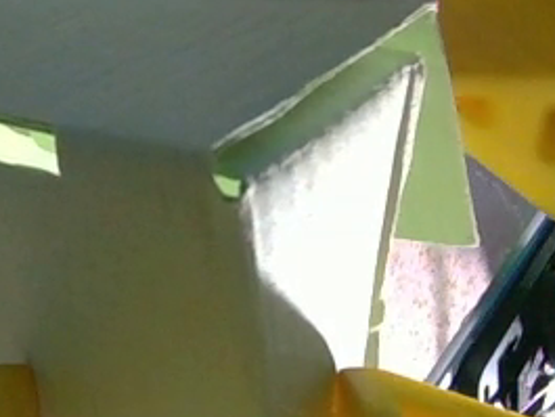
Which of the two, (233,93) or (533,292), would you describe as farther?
(533,292)

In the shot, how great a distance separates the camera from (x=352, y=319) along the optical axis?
0.09m

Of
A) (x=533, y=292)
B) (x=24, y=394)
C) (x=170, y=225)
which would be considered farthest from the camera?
(x=533, y=292)

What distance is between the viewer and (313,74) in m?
0.07

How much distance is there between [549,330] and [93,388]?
0.43 meters

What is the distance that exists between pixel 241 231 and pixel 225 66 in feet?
0.07

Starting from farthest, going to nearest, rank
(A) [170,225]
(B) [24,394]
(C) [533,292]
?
1. (C) [533,292]
2. (B) [24,394]
3. (A) [170,225]

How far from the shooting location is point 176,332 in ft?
0.24

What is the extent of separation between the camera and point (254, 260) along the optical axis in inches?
2.65

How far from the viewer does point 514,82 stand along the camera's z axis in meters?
0.11

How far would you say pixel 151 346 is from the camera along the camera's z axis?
0.08 m

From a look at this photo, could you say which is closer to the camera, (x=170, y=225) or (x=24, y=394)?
(x=170, y=225)

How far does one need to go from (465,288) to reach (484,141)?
0.30m

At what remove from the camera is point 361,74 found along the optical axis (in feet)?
0.27

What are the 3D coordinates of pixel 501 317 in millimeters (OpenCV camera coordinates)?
(115, 55, 452)

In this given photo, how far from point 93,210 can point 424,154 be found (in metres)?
0.04

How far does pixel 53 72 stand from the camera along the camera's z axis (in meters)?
0.08

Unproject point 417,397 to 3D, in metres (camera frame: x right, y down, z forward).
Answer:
(0.013, 0.018, 0.085)

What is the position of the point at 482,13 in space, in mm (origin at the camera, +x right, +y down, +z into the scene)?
(30, -29, 123)

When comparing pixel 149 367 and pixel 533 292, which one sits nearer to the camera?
pixel 149 367

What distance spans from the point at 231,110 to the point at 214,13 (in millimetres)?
28

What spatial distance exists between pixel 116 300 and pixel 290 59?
0.092 ft

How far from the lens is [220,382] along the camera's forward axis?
74 millimetres
